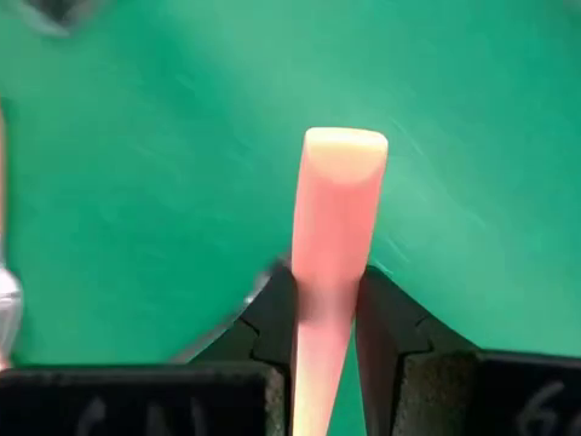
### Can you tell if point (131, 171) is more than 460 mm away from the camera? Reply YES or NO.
NO

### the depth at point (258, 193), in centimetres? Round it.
26 cm

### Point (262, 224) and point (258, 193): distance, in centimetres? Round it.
2 cm

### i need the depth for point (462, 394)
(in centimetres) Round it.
5 cm

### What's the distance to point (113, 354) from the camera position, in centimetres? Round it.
27 cm

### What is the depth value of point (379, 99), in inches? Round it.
10 in

